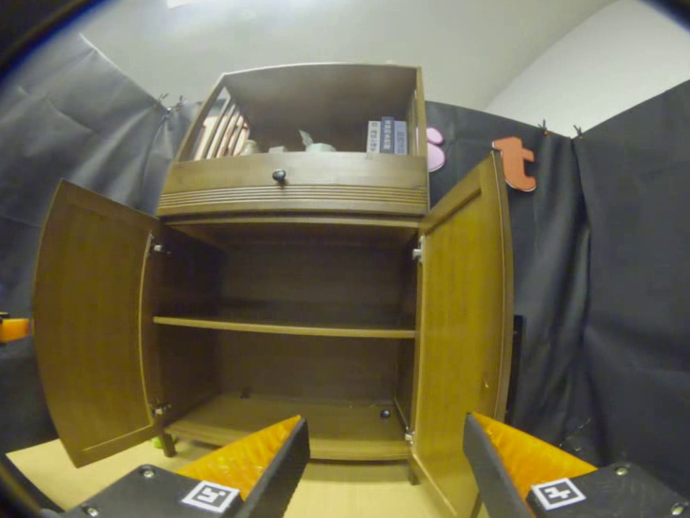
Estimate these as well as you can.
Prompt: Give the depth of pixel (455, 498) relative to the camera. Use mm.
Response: 260

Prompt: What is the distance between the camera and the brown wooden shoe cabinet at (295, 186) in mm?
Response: 582

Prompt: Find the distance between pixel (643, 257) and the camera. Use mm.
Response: 625

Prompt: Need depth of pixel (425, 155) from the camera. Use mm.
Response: 607

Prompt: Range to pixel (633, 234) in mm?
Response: 684

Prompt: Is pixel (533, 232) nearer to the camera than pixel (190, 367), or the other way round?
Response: pixel (190, 367)

